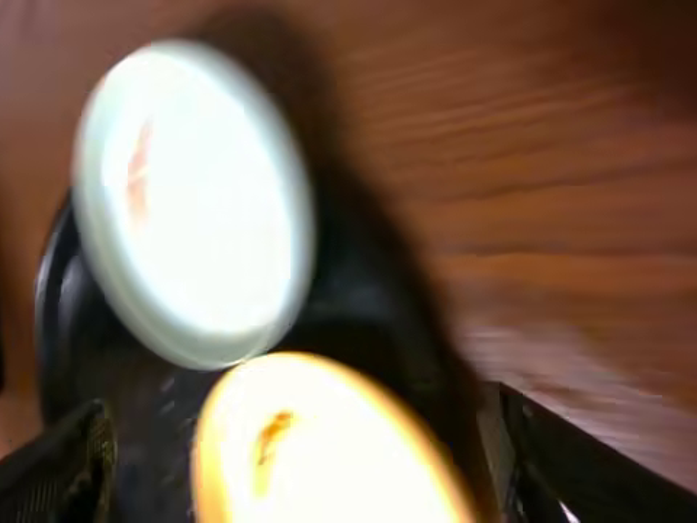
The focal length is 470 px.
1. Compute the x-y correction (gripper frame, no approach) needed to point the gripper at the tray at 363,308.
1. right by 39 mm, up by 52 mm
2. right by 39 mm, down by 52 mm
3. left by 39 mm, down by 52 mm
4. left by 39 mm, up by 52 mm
2
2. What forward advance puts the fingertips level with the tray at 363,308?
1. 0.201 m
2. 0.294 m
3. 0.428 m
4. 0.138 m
4
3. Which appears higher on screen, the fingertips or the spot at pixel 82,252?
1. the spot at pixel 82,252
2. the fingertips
1
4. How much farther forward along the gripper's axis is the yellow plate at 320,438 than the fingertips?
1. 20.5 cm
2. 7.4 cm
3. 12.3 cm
3
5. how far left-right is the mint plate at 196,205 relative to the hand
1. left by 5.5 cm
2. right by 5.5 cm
1
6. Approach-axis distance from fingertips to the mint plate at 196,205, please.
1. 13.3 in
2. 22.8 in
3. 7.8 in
3
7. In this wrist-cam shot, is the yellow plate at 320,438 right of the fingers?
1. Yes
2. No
1
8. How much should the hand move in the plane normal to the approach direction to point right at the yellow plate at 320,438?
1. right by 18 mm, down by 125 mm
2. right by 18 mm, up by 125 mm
1
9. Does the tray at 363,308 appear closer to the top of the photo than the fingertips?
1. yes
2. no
1
